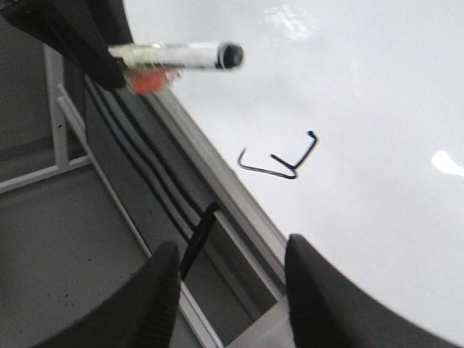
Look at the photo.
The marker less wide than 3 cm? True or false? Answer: true
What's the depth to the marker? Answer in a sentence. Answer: It's about 17.3 cm away.
